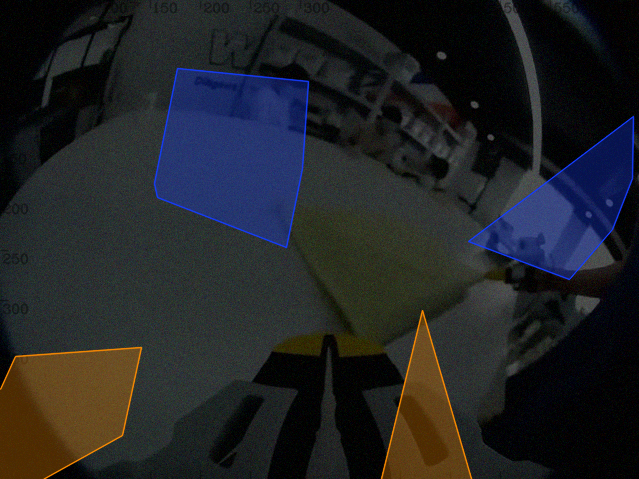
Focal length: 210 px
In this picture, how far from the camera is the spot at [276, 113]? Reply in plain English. I'd say 138.4 cm.
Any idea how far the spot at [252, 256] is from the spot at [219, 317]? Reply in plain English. About 7.8 cm, straight-line.
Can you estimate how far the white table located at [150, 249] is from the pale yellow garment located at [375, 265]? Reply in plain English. Looks like 26.1 cm.
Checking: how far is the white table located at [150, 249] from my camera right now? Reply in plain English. It's 14.5 cm away.
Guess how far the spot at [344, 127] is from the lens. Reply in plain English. It's 194.2 cm away.
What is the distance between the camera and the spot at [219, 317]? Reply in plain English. Around 13.5 cm.
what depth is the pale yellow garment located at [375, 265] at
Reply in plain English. I'd estimate 27.4 cm.
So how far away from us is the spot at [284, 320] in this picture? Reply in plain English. About 15.9 cm from the camera.
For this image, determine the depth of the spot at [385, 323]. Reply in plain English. 19.6 cm.
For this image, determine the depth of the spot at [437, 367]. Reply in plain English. Roughly 16.7 cm.
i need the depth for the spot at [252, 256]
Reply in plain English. The camera is 20.1 cm from the spot at [252, 256].
